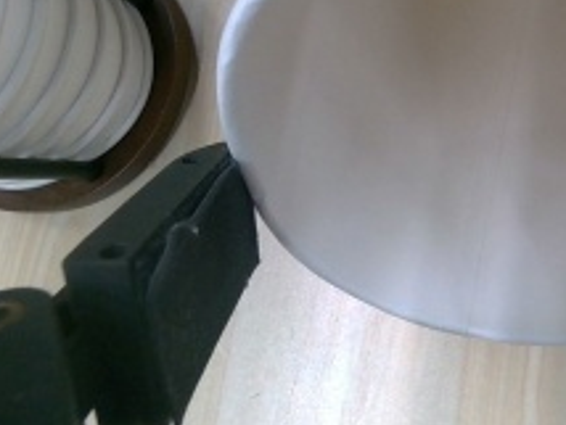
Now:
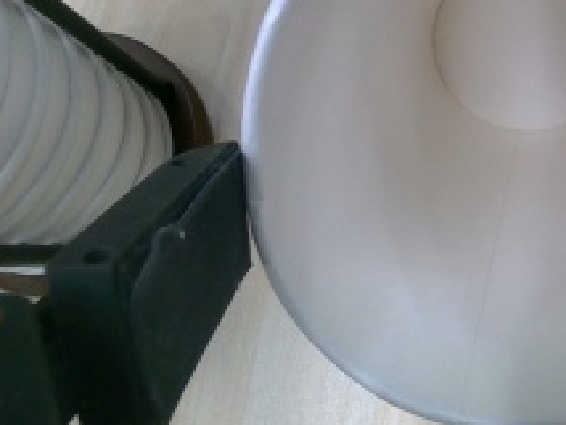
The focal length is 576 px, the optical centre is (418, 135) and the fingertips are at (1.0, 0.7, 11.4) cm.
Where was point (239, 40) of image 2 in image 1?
out of view
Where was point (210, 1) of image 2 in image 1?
out of view
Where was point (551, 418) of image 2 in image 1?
[543, 339]
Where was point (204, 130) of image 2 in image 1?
[187, 43]
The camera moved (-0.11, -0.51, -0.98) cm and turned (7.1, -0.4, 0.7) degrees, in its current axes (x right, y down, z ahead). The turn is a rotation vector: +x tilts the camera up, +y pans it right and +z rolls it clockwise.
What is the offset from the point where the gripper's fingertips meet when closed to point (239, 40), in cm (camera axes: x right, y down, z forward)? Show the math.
Match in image 1: out of view, so can't triangulate
Depth ≈ 24.9 cm
Right of the camera = (x - centre x) · depth / focal length = (239 - 418) · 24.9 / 576 = -7.7 cm
Down from the camera = (y - centre y) · depth / focal length = (40 - 135) · 24.9 / 576 = -4.1 cm
Offset = (right, down, depth) - fingertips = (-7.7, -4.1, 24.9) - (1.0, 0.7, 11.4) = (-8.7, -4.8, 13.5) cm
Would closing now pinch that exact spot? no
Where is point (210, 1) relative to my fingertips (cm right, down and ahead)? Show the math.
Match in image 1: out of view, so can't triangulate
Depth ≈ 25.6 cm
Right of the camera = (x - centre x) · depth / focal length = (210 - 418) · 25.6 / 576 = -9.2 cm
Down from the camera = (y - centre y) · depth / focal length = (1 - 135) · 25.6 / 576 = -6.0 cm
Offset = (right, down, depth) - fingertips = (-9.2, -6.0, 25.6) - (1.0, 0.7, 11.4) = (-10.2, -6.7, 14.2) cm
Would closing now pinch that exact spot? no
